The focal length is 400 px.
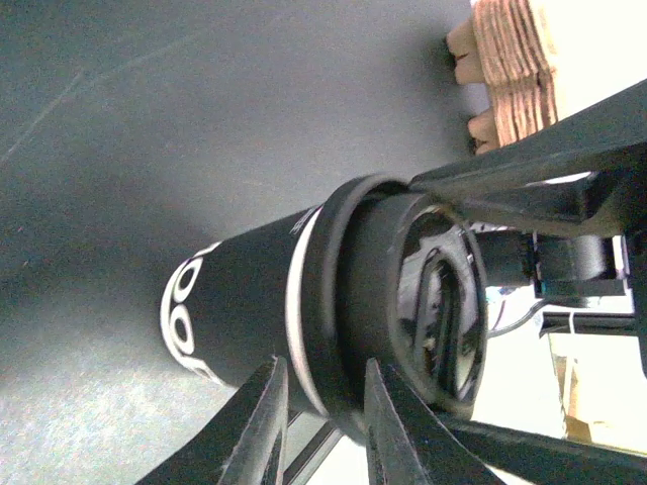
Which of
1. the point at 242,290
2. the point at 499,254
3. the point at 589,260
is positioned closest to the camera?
the point at 242,290

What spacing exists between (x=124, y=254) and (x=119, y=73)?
0.080 metres

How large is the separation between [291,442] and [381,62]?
31.3 cm

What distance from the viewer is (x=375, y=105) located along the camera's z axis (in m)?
0.339

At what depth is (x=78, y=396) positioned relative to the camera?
15.0cm

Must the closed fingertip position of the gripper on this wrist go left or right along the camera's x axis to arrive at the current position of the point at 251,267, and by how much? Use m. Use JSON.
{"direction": "left", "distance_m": 0.024}

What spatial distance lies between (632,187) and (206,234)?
172 mm

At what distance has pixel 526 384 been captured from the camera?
0.622 meters

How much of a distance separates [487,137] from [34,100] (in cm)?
48.2

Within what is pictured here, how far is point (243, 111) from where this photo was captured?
0.739 feet

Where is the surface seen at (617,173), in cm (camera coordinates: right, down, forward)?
(8.4, -2.1, 11.3)

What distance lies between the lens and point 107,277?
0.162 metres

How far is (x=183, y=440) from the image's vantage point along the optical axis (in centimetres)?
18.0

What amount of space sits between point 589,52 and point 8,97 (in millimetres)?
689

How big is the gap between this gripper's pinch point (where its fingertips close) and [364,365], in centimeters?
1.0

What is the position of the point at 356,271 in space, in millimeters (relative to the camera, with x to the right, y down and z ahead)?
(8, 7, 100)

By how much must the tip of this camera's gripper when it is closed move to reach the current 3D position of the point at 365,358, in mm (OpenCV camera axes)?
(9, -5, 1)

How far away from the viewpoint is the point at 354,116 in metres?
0.313

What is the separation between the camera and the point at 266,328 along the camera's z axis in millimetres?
114

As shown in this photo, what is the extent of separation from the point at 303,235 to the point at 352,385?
4.2 cm

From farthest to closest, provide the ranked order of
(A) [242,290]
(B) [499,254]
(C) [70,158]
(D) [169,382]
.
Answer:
(B) [499,254]
(D) [169,382]
(C) [70,158]
(A) [242,290]

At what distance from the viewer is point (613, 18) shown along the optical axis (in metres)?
0.538

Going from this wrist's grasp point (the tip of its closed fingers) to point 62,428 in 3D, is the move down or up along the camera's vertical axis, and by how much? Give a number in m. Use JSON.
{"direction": "down", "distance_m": 0.035}

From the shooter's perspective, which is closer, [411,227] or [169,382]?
[411,227]

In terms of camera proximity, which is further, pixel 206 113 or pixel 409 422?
pixel 206 113

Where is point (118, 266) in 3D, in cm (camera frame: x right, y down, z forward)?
(-8.6, 0.9, 16.5)

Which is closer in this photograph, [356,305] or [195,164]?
[356,305]
